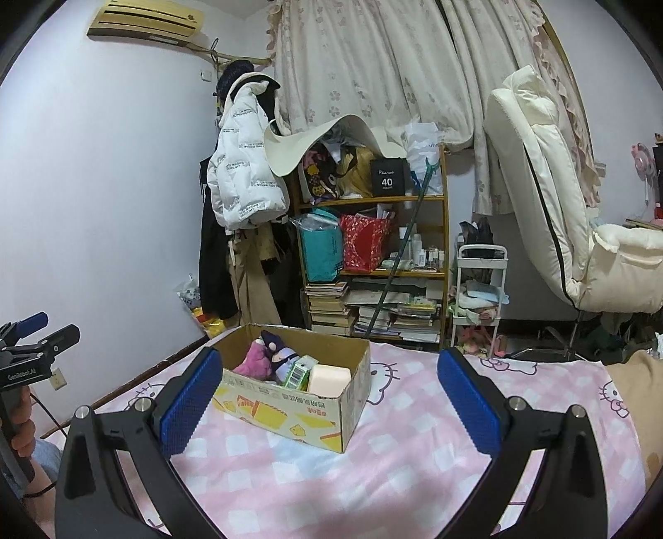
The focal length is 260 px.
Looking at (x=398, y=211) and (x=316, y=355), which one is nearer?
(x=316, y=355)

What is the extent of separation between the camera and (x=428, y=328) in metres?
1.13

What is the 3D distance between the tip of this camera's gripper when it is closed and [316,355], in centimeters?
31.0

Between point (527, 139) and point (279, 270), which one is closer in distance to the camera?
point (527, 139)

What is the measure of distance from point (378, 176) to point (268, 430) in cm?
99.2

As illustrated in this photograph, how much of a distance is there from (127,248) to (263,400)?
1.13 meters

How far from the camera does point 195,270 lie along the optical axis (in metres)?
1.29

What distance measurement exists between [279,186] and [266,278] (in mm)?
483

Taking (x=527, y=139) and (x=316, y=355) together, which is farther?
(x=527, y=139)

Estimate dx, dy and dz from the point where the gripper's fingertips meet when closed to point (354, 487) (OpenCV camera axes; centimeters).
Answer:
(2.9, 22.7, 10.7)

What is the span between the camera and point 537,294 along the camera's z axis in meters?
1.06

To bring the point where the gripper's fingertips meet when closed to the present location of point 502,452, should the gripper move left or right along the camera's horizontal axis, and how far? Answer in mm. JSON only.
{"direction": "right", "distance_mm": 46}

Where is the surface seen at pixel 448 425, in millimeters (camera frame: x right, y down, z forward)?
(178, 227, 308)

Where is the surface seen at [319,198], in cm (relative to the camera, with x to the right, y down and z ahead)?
(-5.0, -35.0, 113.2)

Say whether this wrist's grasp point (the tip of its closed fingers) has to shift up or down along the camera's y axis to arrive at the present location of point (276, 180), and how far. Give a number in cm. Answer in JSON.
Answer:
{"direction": "up", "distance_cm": 41.5}

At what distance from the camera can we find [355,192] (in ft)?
3.67

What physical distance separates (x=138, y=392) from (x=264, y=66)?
1.96 m

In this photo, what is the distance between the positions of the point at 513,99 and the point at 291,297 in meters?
1.32

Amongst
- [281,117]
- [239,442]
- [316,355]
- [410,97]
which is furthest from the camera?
[281,117]

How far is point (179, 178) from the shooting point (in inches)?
45.58

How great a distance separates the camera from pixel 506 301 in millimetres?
841

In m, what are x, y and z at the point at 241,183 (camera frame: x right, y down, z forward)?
(-0.332, -0.347, 0.876)

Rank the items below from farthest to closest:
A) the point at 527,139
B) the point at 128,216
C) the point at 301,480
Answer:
1. the point at 128,216
2. the point at 527,139
3. the point at 301,480

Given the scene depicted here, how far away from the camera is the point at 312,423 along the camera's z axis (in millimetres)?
286

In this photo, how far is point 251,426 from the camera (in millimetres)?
343

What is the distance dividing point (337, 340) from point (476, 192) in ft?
3.43

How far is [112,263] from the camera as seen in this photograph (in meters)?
0.88
